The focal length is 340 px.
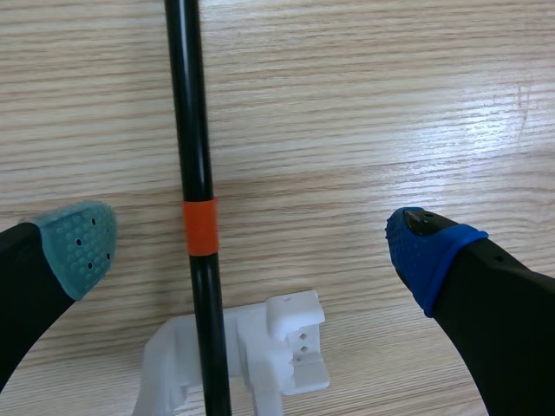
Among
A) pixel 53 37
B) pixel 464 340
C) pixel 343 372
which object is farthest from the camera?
pixel 343 372

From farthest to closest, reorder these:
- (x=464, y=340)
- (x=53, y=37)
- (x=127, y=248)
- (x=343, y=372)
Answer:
1. (x=343, y=372)
2. (x=127, y=248)
3. (x=53, y=37)
4. (x=464, y=340)

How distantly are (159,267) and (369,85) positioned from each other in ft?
0.437

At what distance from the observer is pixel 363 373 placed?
0.696 ft

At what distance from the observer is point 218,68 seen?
14.3 cm

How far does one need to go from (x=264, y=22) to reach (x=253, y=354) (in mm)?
147

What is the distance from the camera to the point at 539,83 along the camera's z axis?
17.2cm

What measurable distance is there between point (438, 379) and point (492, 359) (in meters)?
0.183

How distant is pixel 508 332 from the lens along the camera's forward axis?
68 mm

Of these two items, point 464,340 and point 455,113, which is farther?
point 455,113

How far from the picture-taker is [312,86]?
15.2cm

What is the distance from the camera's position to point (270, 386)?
0.482 feet

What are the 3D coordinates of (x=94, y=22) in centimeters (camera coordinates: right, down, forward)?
(-7.3, -7.2, 13.0)

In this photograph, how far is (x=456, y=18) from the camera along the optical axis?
154 mm

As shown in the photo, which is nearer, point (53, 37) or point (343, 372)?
point (53, 37)

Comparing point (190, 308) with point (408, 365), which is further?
point (408, 365)

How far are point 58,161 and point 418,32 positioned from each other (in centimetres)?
16.9

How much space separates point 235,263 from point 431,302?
10.2 cm

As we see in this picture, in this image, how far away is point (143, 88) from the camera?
5.54 inches

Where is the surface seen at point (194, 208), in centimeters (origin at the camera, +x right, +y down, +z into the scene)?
(-3.1, 0.1, 12.1)

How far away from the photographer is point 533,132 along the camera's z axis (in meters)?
0.180

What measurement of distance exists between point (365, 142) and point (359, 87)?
0.026 m

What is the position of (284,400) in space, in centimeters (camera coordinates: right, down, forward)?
(0.1, 12.0, 20.7)
